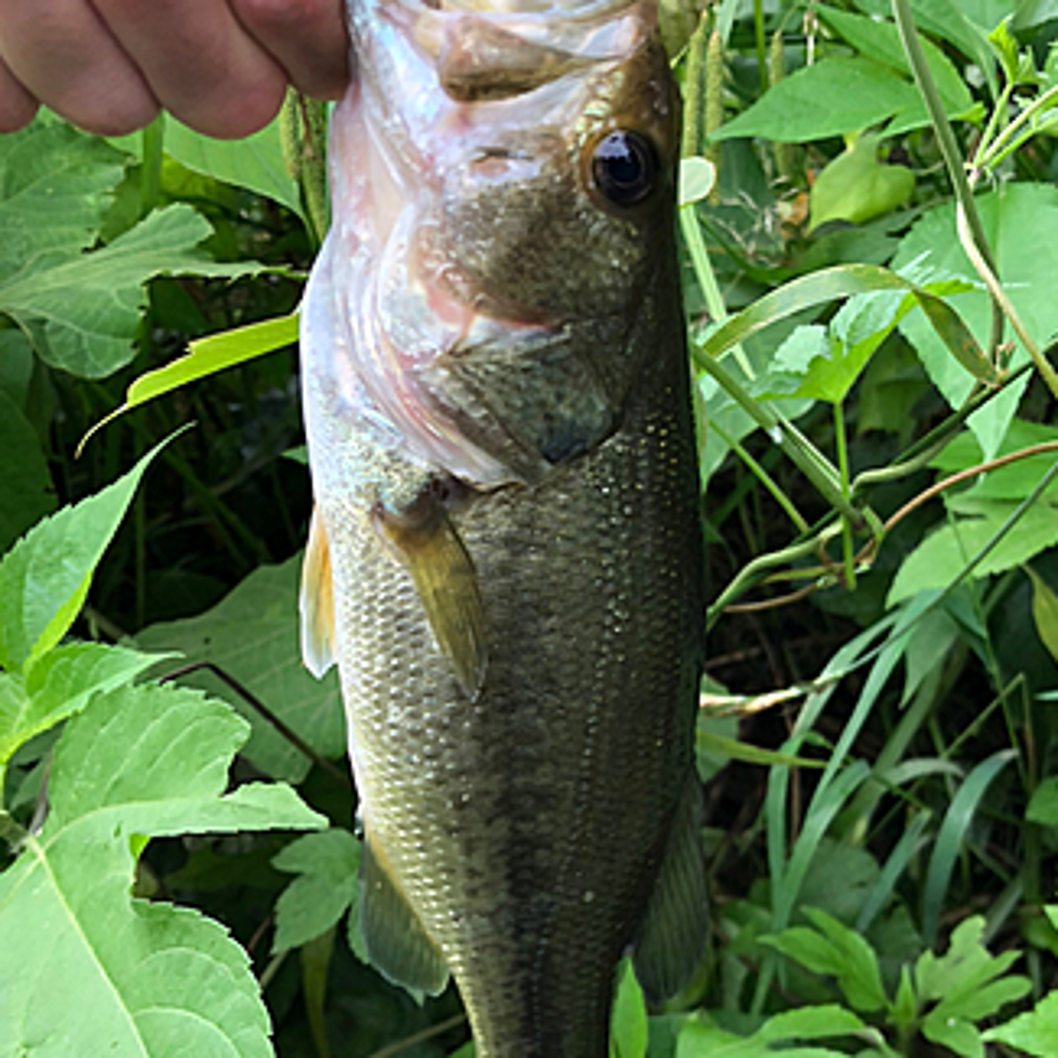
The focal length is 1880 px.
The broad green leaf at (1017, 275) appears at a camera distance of 17.2 inches.
